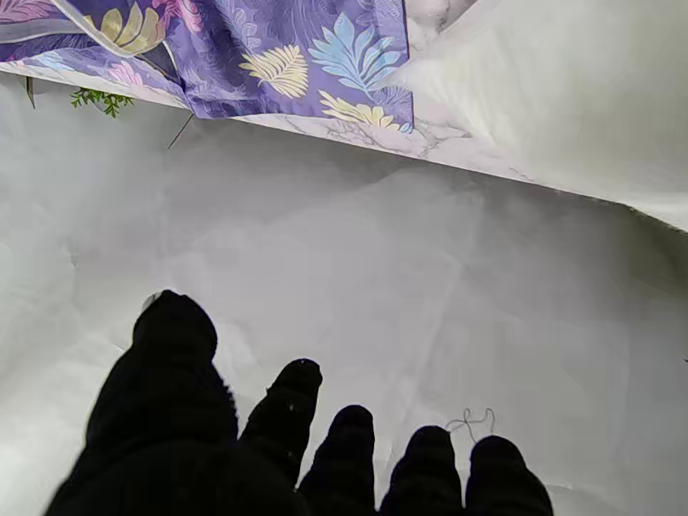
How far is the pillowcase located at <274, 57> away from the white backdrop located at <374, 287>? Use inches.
13.7in

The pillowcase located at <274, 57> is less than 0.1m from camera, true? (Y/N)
N

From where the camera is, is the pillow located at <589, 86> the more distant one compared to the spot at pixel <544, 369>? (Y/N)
N

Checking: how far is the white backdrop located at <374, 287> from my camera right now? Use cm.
Its depth is about 58.7cm.

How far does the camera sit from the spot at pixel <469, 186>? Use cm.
I'd say 57.7cm.

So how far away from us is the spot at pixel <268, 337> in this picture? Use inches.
It's 23.9in away.

